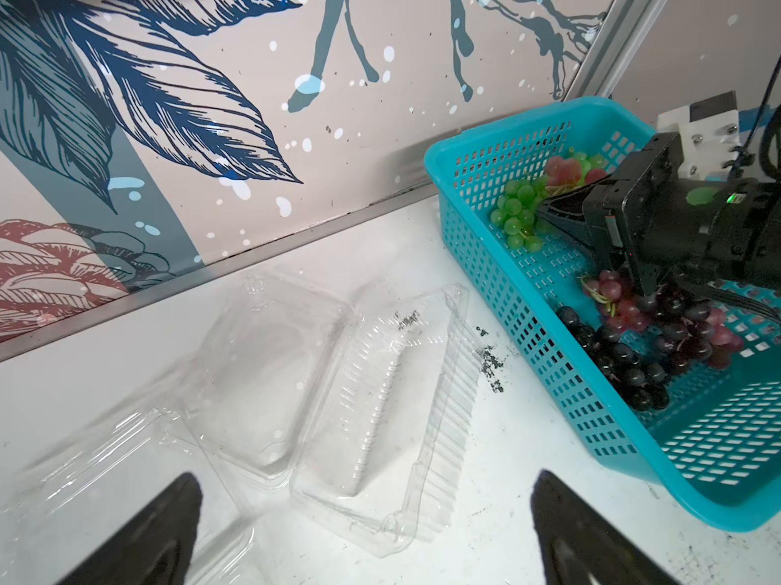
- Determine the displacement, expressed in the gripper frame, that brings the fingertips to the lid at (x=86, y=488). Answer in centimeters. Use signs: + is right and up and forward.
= (-23, -18, 12)
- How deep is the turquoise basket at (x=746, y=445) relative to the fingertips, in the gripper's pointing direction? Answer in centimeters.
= 12
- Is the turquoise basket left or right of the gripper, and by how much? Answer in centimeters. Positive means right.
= 29
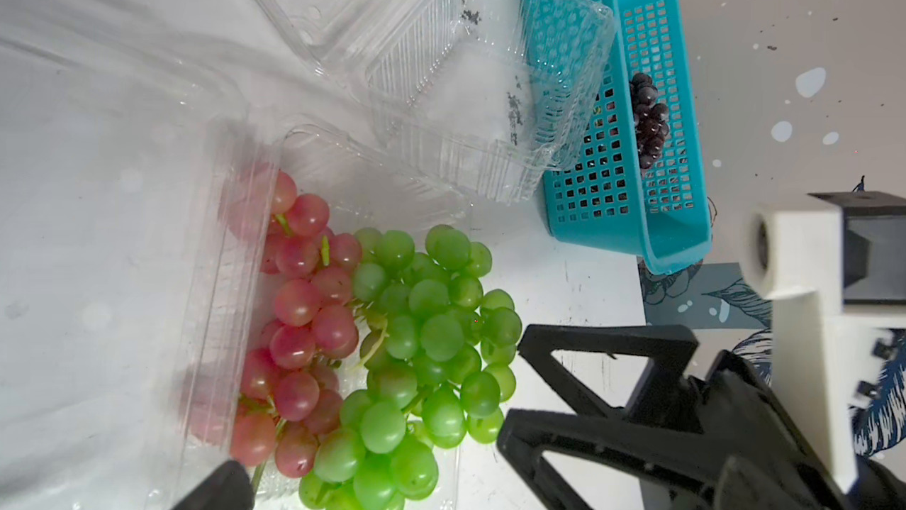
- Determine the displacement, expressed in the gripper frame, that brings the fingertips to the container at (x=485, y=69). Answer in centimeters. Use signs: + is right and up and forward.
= (0, 0, 37)
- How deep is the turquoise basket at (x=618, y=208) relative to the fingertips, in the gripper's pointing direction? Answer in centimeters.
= 30
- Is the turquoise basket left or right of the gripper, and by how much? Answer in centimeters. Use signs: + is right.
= 12
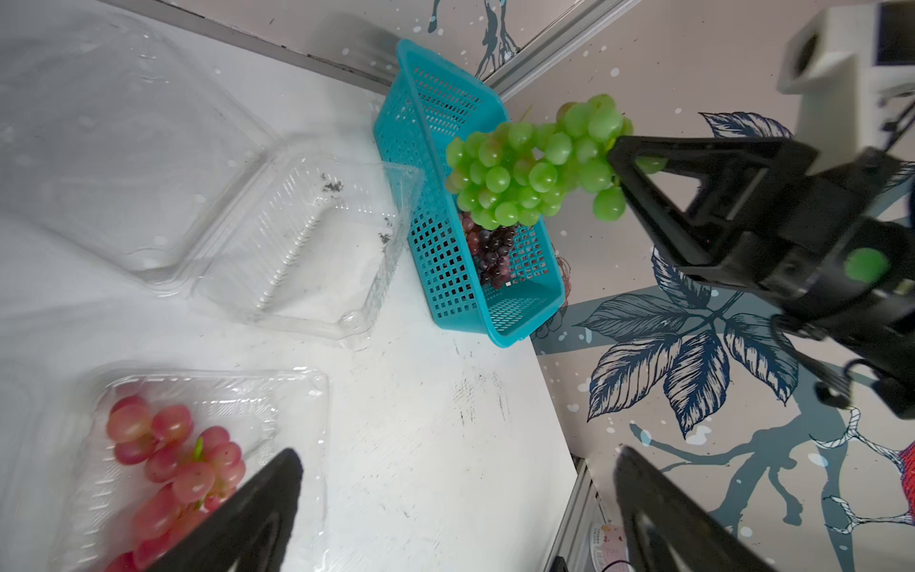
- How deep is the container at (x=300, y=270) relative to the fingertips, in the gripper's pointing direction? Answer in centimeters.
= 22
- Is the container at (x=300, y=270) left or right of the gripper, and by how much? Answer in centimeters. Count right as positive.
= -15
